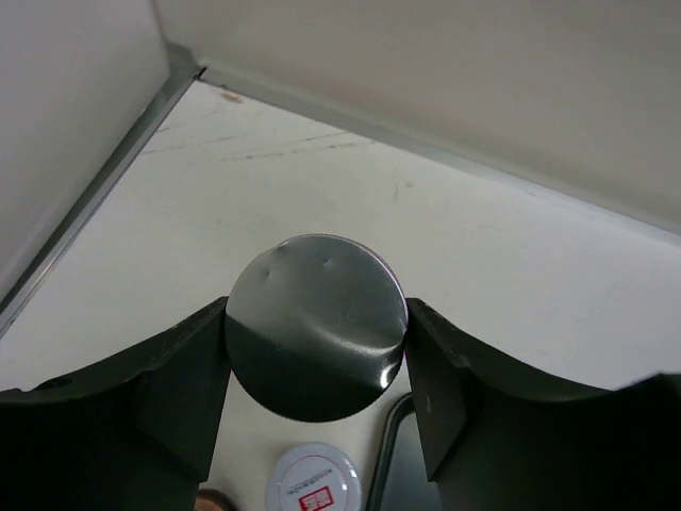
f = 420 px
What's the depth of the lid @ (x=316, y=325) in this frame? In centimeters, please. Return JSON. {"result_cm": 12.3}
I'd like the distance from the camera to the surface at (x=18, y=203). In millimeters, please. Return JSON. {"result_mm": 424}
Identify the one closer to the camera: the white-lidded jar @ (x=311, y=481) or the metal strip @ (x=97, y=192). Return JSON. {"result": "white-lidded jar"}
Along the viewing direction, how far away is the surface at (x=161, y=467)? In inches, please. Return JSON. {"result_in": 3.4}
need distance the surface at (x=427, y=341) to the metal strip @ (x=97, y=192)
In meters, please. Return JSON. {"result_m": 0.454}
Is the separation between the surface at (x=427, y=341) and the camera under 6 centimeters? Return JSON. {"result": false}
